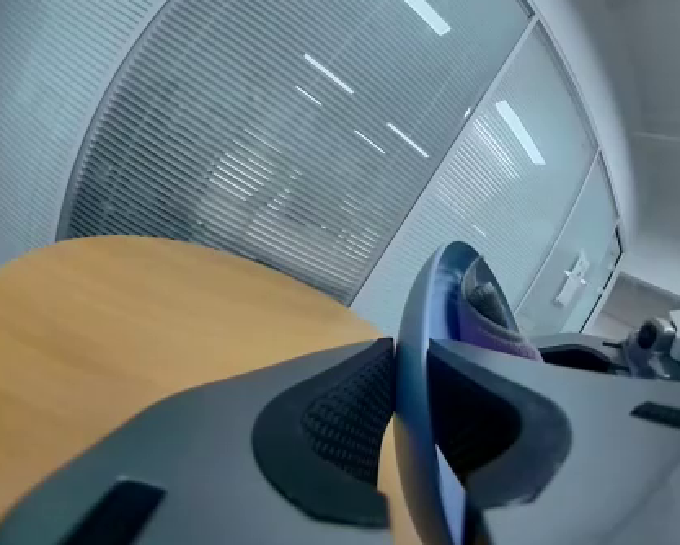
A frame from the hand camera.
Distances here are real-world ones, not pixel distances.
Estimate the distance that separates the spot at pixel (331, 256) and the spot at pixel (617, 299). approximately 416.5 centimeters
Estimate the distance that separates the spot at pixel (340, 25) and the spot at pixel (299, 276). approximately 84.6 centimeters
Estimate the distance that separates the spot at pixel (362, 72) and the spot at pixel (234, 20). approximately 42.9 centimeters
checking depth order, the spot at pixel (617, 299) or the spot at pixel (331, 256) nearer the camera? the spot at pixel (331, 256)
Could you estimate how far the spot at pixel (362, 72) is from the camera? approximately 61.6 centimeters
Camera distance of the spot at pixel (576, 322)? approximately 189.1 centimeters
